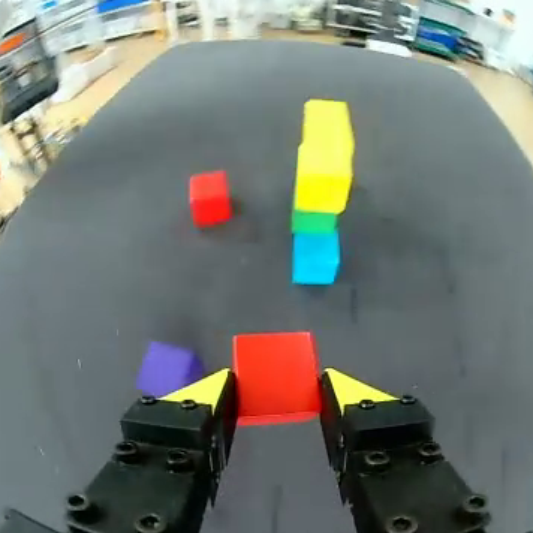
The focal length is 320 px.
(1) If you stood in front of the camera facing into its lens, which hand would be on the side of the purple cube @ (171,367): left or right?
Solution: right
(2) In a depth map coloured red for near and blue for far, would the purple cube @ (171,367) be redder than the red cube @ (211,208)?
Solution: yes
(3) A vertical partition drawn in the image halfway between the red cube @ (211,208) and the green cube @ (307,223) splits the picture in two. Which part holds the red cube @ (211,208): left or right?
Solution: left
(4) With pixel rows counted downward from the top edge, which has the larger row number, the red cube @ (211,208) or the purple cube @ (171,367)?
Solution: the purple cube
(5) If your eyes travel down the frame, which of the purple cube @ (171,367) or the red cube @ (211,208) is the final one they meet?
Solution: the purple cube
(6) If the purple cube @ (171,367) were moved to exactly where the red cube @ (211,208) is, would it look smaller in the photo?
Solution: yes
